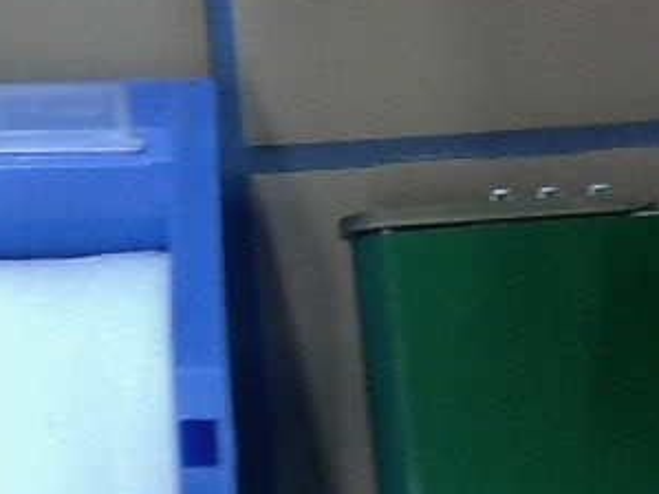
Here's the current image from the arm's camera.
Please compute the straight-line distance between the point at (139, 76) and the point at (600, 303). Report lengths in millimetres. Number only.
176

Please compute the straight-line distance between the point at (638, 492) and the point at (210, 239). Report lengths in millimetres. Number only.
136

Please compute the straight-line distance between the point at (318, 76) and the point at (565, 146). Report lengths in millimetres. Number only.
90

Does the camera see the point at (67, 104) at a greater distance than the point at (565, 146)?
nope

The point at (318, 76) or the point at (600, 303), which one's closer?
point at (600, 303)

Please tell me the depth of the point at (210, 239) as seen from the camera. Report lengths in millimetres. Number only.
266

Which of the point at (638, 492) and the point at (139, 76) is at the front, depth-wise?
point at (638, 492)

